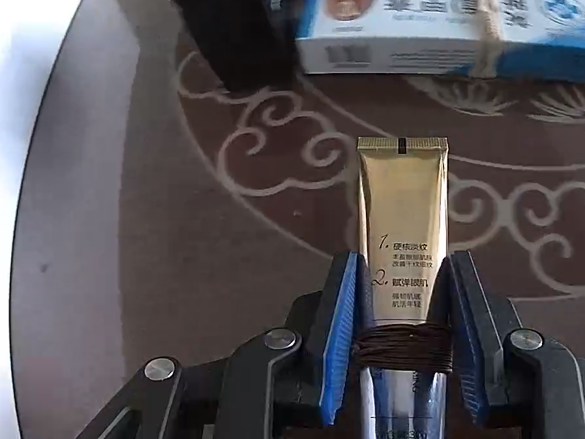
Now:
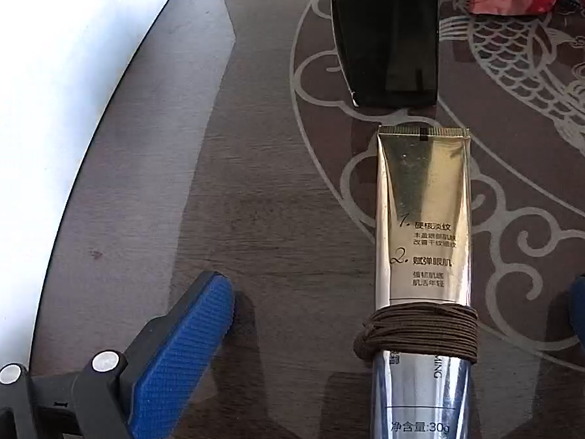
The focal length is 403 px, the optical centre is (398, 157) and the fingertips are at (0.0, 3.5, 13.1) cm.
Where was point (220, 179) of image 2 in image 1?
[142, 185]
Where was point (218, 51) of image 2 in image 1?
[124, 64]
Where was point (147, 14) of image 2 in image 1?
[52, 42]
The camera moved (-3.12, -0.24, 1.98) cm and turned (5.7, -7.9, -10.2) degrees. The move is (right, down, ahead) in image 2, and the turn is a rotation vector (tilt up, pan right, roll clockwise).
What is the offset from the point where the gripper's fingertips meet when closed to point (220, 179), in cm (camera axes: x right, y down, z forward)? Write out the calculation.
Match in image 1: (142, 185)
Lens distortion: too large to triangulate
Estimated depth ≈ 13.8 cm
Right of the camera ≈ -6.6 cm
Down from the camera ≈ 0.8 cm
From the fingertips = (right, down, depth) - fingertips = (-6.6, 0.8, 13.8) - (0.0, 3.5, 13.1) = (-6.6, -2.7, 0.7) cm
Between the fingers? no
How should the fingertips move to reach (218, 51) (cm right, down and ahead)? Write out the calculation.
Match in image 1: (124, 64)
Lens distortion: too large to triangulate
Estimated depth ≈ 18.2 cm
Right of the camera ≈ -9.0 cm
Down from the camera ≈ -5.3 cm
From the fingertips = (right, down, depth) - fingertips = (-9.0, -5.3, 18.2) - (0.0, 3.5, 13.1) = (-9.0, -8.8, 5.1) cm
Between the fingers? no
